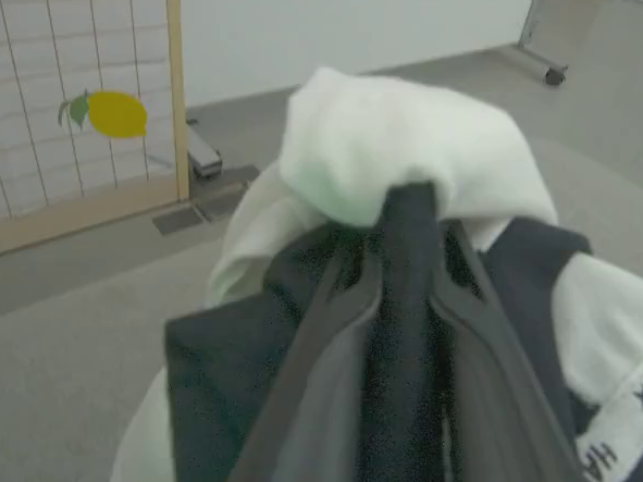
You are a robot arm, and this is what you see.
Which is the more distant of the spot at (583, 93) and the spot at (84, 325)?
The spot at (583, 93)
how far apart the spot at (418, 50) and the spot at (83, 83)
867 millimeters
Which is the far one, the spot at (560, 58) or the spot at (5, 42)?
The spot at (560, 58)
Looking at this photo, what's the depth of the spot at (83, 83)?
743 millimeters
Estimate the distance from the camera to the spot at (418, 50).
1334 millimeters
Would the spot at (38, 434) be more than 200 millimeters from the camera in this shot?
Yep
